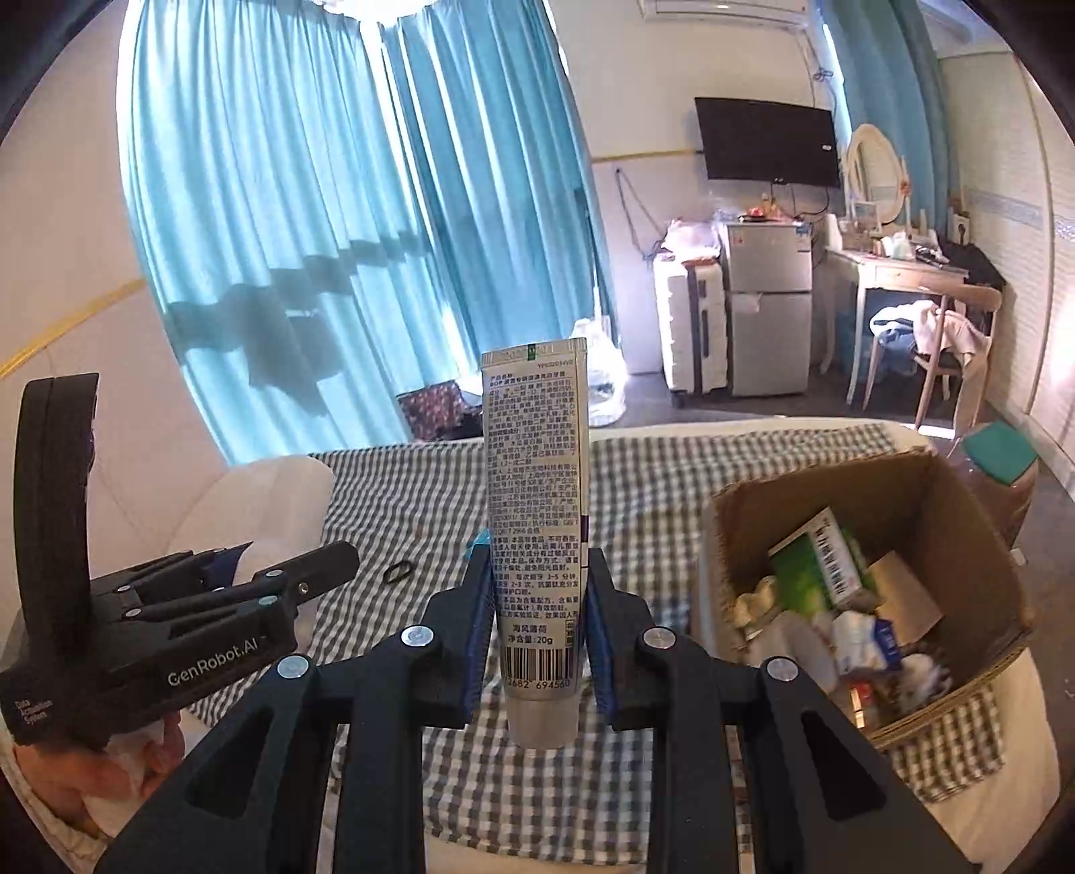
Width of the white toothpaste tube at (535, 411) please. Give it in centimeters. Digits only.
2.5
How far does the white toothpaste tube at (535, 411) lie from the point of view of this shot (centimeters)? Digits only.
10.5
